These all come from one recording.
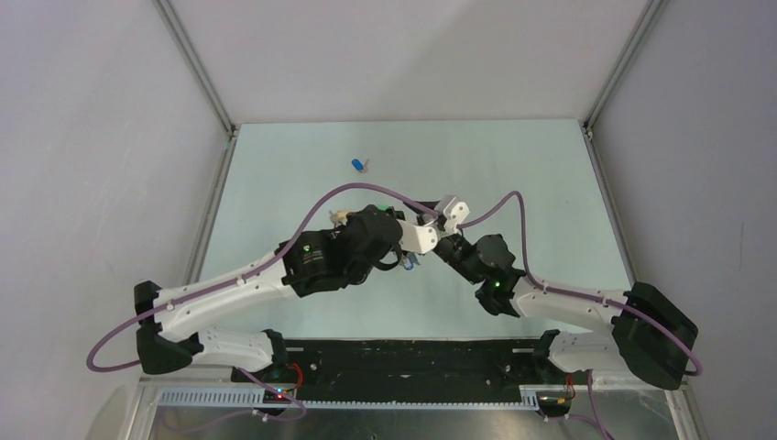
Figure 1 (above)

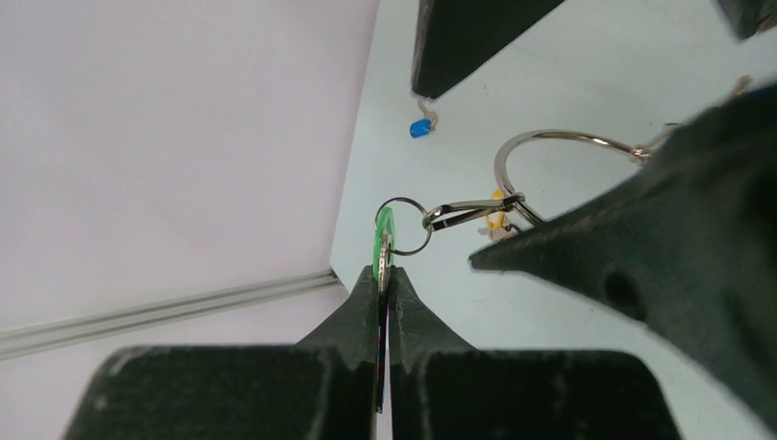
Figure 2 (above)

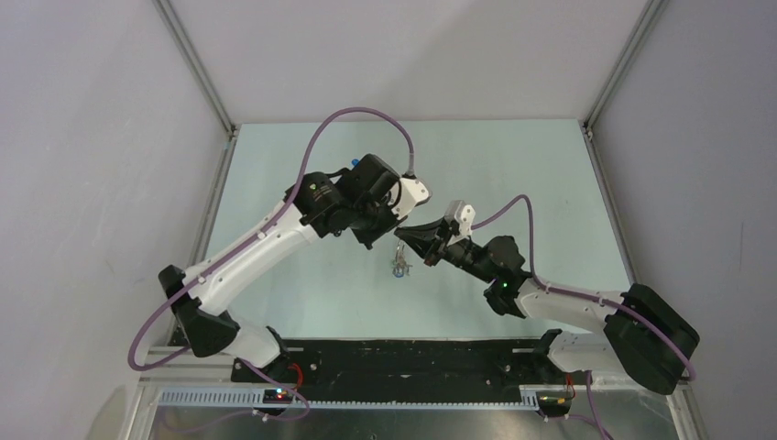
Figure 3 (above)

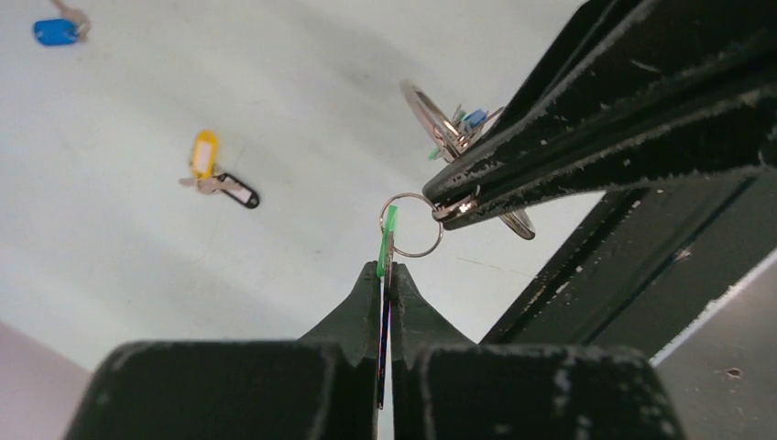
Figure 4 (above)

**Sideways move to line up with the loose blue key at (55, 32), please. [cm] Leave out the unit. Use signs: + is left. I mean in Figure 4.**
+31.7

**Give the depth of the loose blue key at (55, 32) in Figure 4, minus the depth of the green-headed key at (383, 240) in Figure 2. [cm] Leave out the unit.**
24.9

